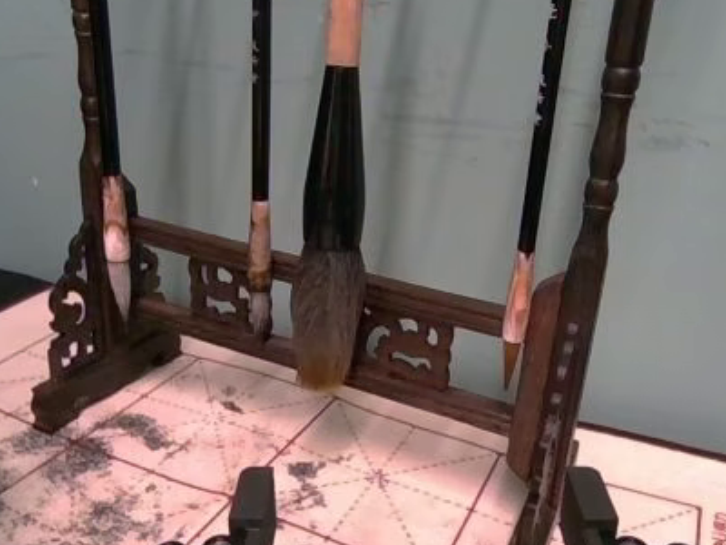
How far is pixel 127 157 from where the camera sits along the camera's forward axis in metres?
0.490

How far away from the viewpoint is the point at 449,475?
14.04 inches

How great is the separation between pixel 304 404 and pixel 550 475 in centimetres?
16.4

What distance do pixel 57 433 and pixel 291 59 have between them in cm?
24.2

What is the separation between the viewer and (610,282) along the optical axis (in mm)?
379

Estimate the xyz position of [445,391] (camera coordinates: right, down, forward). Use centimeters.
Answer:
(3.7, 5.3, 32.0)

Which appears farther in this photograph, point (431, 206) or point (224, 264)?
point (431, 206)

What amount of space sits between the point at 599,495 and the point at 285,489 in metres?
0.217

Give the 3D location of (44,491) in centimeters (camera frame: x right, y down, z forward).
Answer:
(-14.8, 10.2, 33.8)

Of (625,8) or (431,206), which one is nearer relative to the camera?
(625,8)

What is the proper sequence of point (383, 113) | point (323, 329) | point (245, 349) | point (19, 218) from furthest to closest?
point (19, 218) → point (383, 113) → point (245, 349) → point (323, 329)

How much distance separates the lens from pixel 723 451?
38.1 cm

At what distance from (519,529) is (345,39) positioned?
203 millimetres

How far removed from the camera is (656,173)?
35.2 centimetres

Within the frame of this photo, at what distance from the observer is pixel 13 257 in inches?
22.38

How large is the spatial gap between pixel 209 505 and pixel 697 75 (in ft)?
0.996

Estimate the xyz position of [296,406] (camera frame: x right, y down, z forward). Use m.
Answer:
(-0.037, 0.075, 0.405)

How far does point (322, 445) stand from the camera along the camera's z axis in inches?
14.70

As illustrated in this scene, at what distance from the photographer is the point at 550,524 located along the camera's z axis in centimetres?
28.8

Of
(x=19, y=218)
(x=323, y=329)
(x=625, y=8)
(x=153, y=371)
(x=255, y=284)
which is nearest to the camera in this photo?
(x=625, y=8)

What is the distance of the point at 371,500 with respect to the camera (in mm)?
337

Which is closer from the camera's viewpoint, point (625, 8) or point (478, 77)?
point (625, 8)

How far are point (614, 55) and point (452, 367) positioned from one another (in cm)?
18.3
